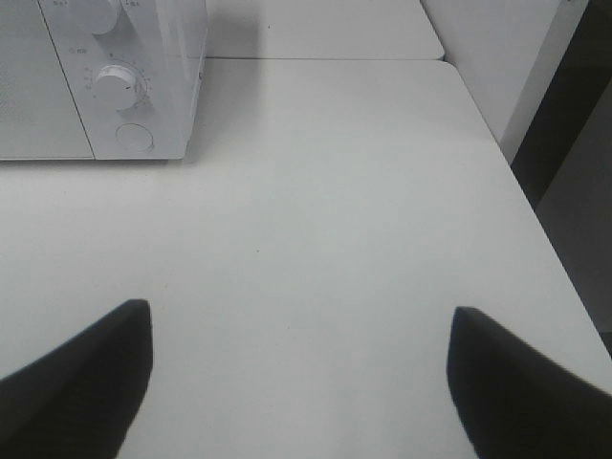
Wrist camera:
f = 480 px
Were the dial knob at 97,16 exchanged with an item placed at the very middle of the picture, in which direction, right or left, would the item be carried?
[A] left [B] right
A
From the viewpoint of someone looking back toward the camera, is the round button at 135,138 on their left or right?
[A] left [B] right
B
